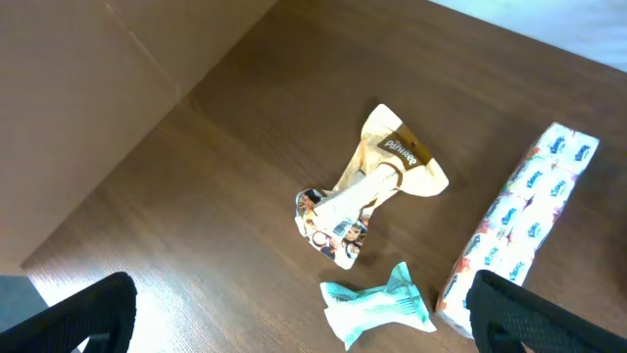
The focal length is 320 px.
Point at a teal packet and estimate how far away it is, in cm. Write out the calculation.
Position in the image: (360, 310)
Edges: (327, 320), (420, 296)
Size in the image = √((420 - 327)² + (320 - 296)²) = 96 px
Physical size ≈ 11.5 cm
Distance = focal length · physical size / size in the image = 320 · 11.5 / 96 = 38.3 cm
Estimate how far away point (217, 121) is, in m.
0.562
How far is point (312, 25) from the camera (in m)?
0.614
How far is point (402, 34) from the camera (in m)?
0.570
